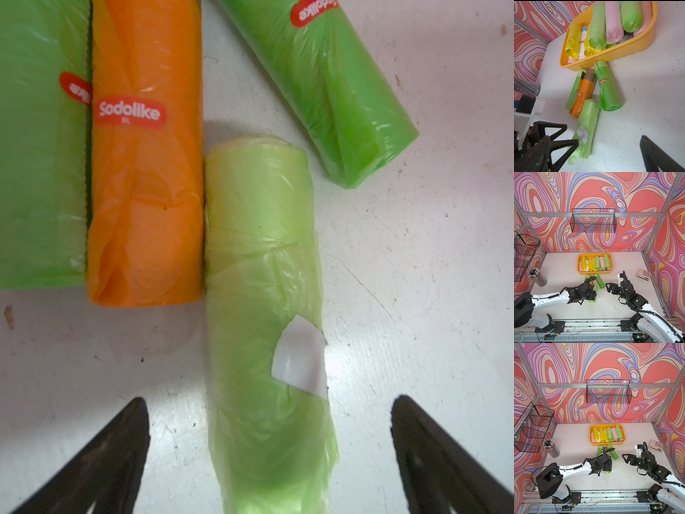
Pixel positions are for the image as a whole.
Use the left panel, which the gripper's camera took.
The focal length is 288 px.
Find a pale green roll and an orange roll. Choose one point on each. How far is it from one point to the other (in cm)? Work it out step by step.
Pale green roll: at (263, 267), depth ≈ 10.9 cm
Orange roll: at (146, 177), depth ≈ 10.6 cm
Offset across the image ≈ 5.3 cm
Depth offset = 10.9 - 10.6 = 0.3 cm
Total distance = √(offset across the image² + depth offset²) = √(5.3² + 0.3²) = 5.3 cm
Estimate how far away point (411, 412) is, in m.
0.080
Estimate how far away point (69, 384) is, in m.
0.131
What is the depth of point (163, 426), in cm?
14.1
